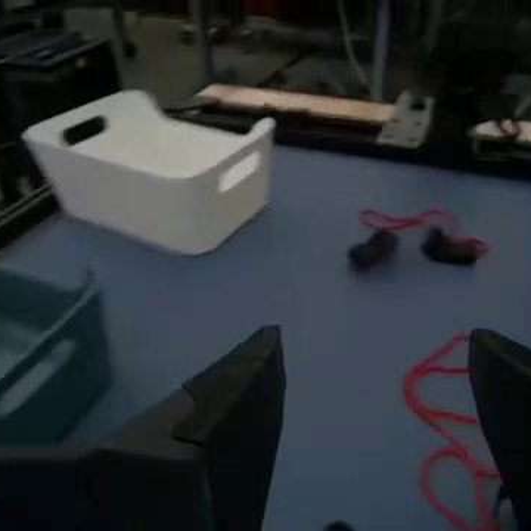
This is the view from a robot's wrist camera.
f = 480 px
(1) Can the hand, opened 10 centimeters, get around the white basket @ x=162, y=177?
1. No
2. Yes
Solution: 1
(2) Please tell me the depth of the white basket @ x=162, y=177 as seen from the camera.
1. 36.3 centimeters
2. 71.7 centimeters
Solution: 1
